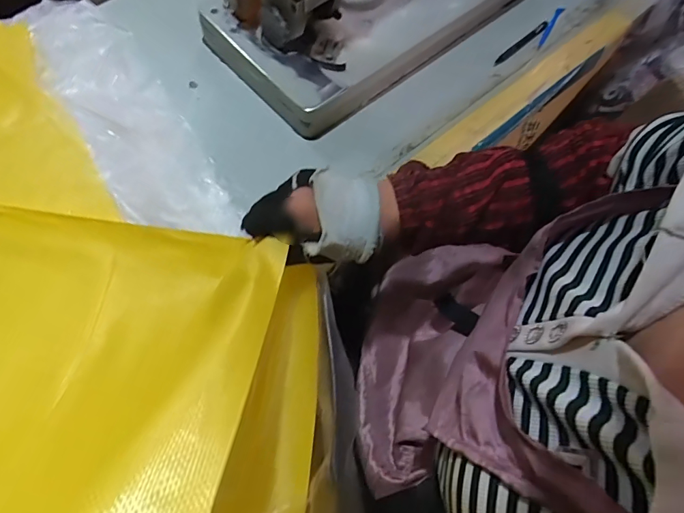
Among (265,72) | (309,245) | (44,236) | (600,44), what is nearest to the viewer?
(309,245)

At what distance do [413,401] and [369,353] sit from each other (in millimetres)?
100

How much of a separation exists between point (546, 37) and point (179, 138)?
561 millimetres

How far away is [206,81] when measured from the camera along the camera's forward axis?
2.059 ft

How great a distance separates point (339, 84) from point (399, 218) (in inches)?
10.35

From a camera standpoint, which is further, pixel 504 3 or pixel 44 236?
pixel 504 3

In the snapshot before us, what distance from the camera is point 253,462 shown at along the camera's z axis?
0.408m

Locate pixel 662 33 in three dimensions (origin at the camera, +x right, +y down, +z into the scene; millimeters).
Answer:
(565, -394, 793)

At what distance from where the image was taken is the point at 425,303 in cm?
59.1

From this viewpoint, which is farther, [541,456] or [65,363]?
[65,363]

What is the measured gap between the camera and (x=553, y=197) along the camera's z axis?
0.389 metres

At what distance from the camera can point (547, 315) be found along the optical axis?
28.9 cm

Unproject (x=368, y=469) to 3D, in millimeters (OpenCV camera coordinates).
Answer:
(26, 205, 433)

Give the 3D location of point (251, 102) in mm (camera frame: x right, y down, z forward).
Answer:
(-124, -212, 621)

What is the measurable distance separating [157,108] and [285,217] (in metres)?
0.342

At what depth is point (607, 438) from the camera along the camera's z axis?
0.696ft

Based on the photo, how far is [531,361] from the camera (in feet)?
0.925

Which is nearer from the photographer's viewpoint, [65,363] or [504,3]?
[65,363]

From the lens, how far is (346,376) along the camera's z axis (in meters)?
0.382

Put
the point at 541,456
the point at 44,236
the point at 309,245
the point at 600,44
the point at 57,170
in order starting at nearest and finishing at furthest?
the point at 541,456, the point at 309,245, the point at 44,236, the point at 57,170, the point at 600,44

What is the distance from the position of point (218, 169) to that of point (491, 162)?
1.073 ft

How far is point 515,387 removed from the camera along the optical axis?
0.920 ft

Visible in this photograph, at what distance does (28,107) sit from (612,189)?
63.3 centimetres
